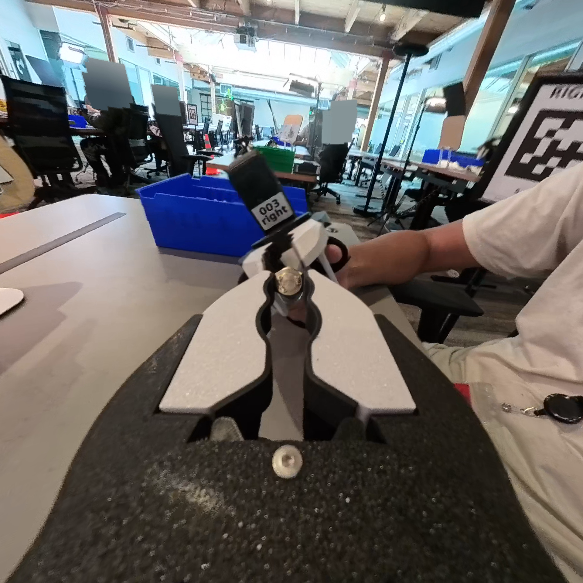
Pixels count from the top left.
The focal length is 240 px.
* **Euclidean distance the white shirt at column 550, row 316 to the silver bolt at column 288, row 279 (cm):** 40.5
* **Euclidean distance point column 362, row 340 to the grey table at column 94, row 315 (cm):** 33.4
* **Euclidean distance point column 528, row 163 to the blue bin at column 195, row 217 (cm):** 84.5
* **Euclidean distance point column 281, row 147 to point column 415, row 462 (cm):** 304.2
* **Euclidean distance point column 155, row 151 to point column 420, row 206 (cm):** 412.6
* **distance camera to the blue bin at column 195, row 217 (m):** 0.420
